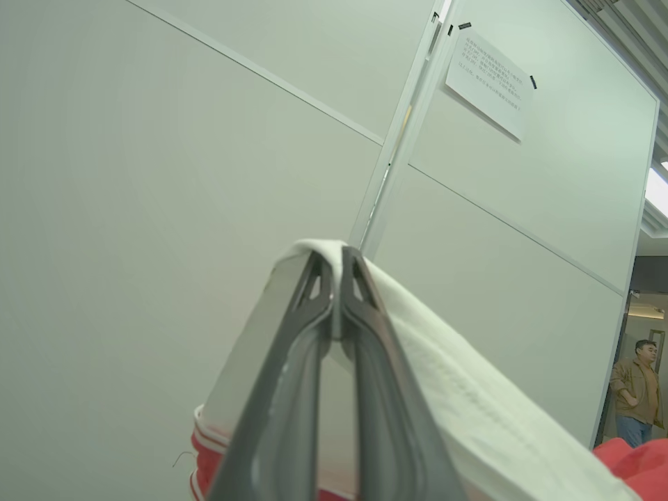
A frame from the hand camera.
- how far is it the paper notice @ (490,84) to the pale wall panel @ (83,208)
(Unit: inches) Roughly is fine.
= 34
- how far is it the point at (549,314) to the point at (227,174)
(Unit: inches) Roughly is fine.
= 33
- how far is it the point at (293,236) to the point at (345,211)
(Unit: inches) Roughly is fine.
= 5
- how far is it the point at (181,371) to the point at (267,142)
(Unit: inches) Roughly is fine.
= 18
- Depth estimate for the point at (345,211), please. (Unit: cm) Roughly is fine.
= 72
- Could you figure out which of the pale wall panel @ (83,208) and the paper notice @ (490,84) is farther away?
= paper notice
